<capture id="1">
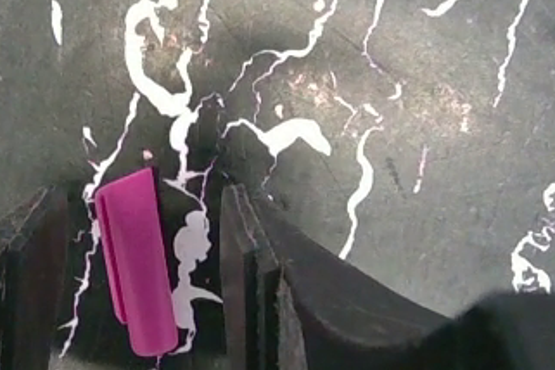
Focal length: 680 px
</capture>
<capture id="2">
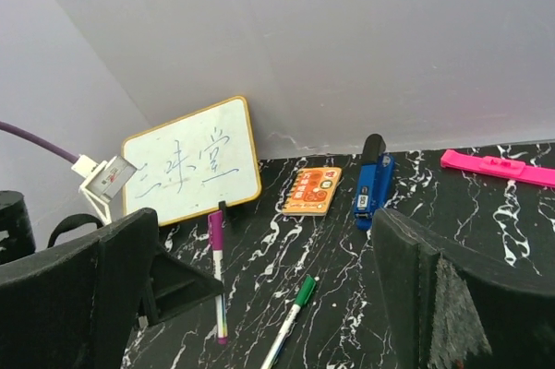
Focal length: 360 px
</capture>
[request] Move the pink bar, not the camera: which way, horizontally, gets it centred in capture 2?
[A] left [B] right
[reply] [A] left
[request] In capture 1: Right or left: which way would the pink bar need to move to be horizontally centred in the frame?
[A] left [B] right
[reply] [B] right
